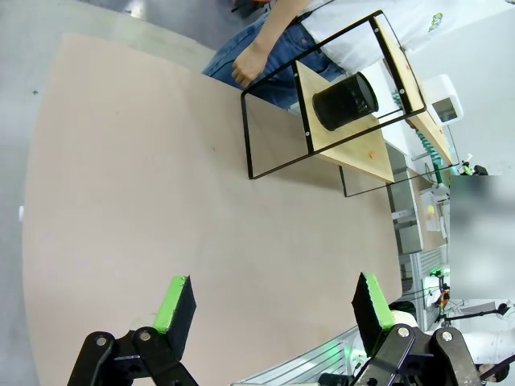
Determine the physical width of the dark cup @ (349, 100). Measure in centimetres. Just the number.
=> 7.6
